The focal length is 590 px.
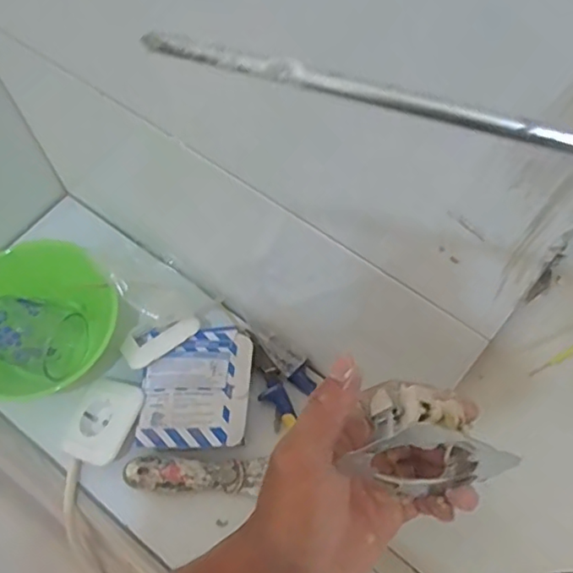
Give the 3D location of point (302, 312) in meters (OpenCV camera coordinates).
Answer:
(0.017, 0.027, 0.624)

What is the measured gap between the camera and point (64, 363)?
2.105 feet

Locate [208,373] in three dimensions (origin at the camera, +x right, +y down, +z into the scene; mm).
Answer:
(-77, 87, 583)

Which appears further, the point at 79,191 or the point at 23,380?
the point at 79,191

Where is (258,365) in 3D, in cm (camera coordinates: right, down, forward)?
(-2.9, 8.2, 61.0)

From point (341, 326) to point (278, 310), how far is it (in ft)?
0.227

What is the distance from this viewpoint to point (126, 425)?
0.575 meters

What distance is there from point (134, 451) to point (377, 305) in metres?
0.281

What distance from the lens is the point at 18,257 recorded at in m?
0.609

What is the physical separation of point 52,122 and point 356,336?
464 millimetres

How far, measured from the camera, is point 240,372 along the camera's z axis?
0.587 metres

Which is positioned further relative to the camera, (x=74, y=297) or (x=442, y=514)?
(x=74, y=297)

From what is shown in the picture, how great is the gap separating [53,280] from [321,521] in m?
0.442

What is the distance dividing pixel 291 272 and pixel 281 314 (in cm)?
4.6

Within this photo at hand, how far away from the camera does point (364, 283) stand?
607 millimetres

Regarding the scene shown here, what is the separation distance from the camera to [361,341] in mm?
615

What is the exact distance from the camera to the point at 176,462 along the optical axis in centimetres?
56.3

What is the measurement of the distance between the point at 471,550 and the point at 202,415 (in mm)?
1035

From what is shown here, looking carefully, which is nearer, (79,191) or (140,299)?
(140,299)

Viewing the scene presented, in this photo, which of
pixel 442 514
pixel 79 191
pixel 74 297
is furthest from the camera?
pixel 79 191

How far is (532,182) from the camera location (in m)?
0.234

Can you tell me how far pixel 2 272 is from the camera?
0.601m

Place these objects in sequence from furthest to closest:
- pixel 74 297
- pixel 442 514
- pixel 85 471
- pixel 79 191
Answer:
pixel 79 191, pixel 74 297, pixel 85 471, pixel 442 514
